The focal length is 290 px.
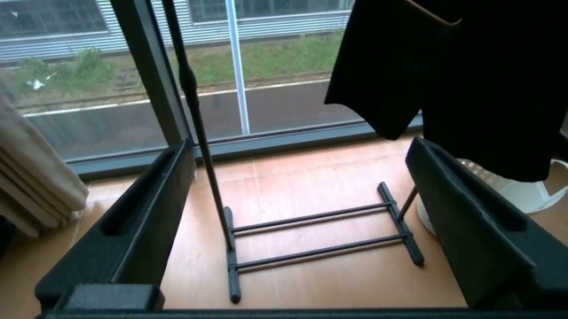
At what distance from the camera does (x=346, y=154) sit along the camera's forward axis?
1.55 metres

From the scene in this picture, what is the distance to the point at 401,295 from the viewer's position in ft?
3.79

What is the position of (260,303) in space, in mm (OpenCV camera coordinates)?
(-77, 555, 1111)

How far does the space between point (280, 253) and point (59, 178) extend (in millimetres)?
939

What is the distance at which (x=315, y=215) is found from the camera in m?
1.30

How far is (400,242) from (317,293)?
0.45 metres

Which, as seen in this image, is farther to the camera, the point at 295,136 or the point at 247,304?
the point at 295,136

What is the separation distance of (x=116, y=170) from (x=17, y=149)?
1.464 feet

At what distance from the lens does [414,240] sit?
125.6cm

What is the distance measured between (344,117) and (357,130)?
10.2 cm

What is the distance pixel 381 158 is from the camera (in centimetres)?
154.5

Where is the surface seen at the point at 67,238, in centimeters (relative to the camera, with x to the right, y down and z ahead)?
(-90.6, 33.7, 122.0)

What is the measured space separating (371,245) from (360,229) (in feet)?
0.25

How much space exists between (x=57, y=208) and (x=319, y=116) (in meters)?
1.29

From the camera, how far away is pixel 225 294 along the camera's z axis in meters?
1.11

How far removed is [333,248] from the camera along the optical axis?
1233mm

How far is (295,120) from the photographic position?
154.5cm

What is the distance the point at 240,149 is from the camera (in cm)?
145.4

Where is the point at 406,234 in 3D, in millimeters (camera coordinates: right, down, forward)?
(557, 328, 1266)
